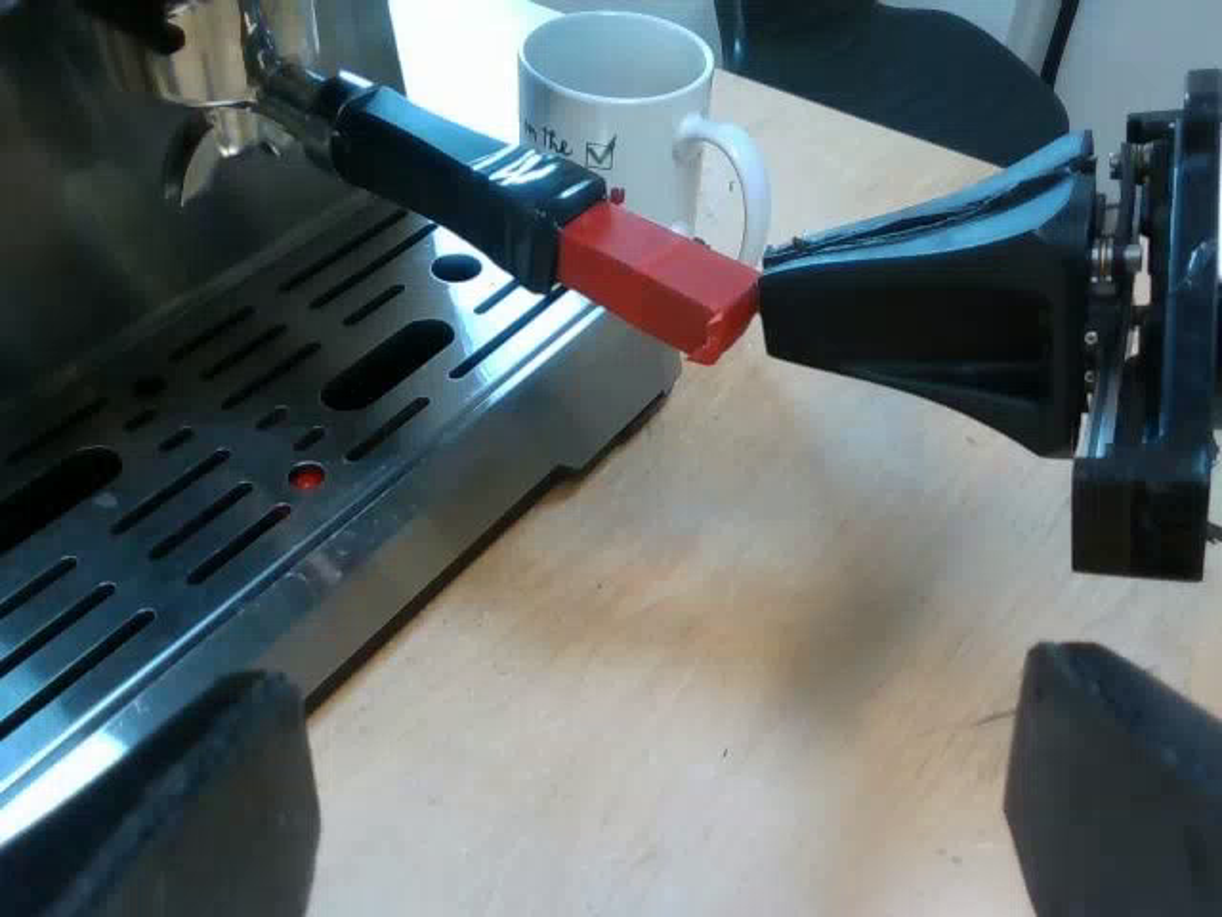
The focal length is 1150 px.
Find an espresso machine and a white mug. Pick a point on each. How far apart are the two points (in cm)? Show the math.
Espresso machine: pixel (281, 396), depth ≈ 37.5 cm
White mug: pixel (617, 132), depth ≈ 45.7 cm
Gap in the image plane ≈ 15.4 cm
Depth gap = 45.7 - 37.5 = 8.2 cm
Straight-line distance = sqrt(gap in the image plane^2 + depth gap^2) = sqrt(15.4^2 + 8.2^2) = 17.4 cm
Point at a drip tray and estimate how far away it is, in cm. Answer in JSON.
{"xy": [239, 497], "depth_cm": 34.9}
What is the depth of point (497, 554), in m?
0.41
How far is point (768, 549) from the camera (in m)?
0.42
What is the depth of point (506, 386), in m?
0.38
